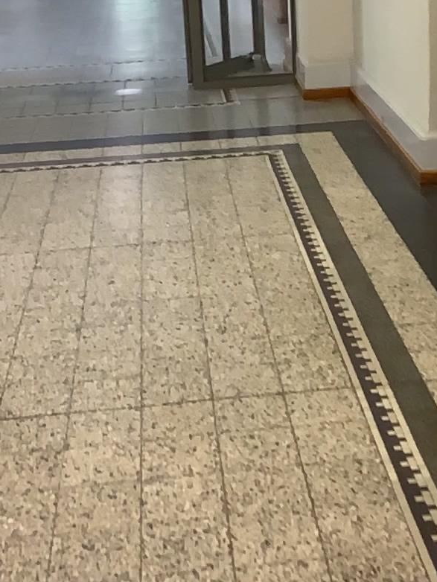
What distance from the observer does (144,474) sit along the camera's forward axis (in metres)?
3.04

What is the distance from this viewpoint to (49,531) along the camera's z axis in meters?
2.83

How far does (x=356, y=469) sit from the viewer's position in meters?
2.99

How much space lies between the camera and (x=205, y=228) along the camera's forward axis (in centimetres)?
479

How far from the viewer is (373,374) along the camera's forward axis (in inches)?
138

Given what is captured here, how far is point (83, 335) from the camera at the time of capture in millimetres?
3881

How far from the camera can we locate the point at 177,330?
12.8ft
